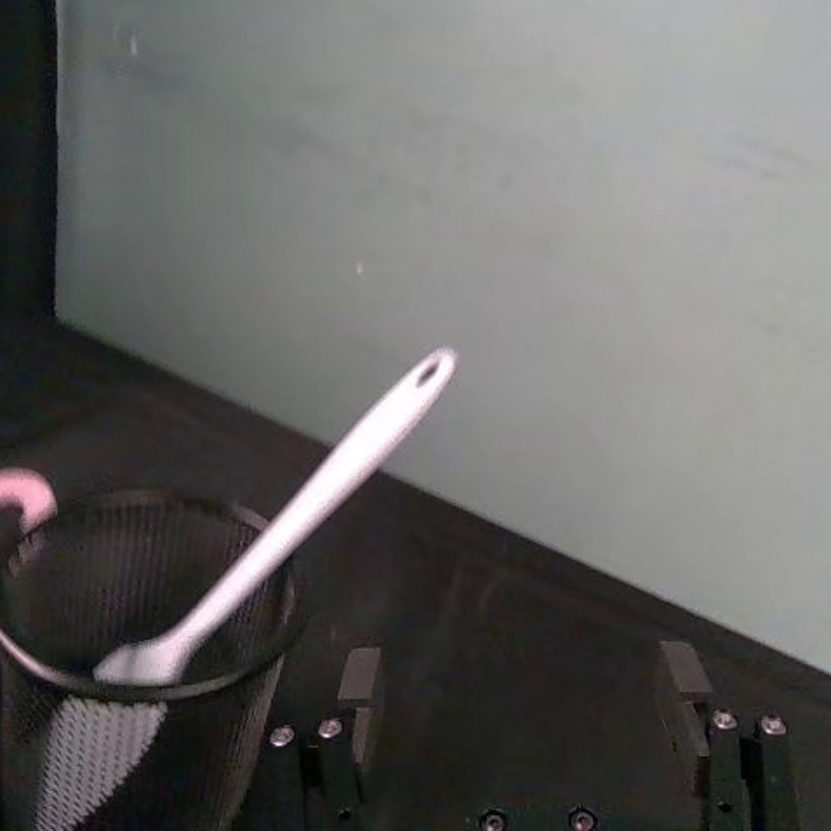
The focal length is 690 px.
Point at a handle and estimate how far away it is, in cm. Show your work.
Position in the image: (395, 414)
Edge pixels: (170, 642), (455, 357)
Span in pixels = sqrt((455 - 170)^2 + (642 - 357)^2) = 403 px
Physical span ≈ 13.4 cm
Distance = focal length * physical span / span in pixels = 690 * 13.4 / 403 = 22.9 cm
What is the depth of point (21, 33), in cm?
72.9
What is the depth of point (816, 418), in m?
0.68
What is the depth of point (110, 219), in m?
0.83
